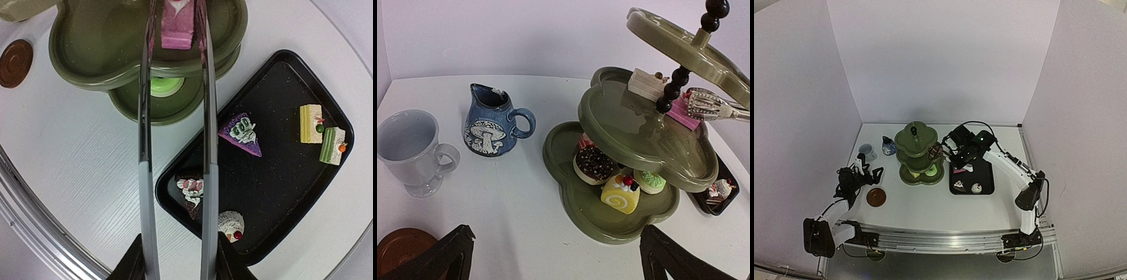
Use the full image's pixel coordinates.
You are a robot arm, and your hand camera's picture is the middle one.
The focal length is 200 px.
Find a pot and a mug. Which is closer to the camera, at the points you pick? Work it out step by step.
Pot: at (490, 122), depth: about 27.6 cm
Mug: at (409, 149), depth: about 21.9 cm
Compare the depths: 21.9 < 27.6
Answer: mug
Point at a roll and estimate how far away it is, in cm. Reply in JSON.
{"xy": [620, 194], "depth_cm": 27.3}
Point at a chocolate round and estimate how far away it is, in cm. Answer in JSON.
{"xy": [594, 163], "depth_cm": 31.6}
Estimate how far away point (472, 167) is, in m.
0.29
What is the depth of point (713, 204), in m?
0.34
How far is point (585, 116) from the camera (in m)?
0.22
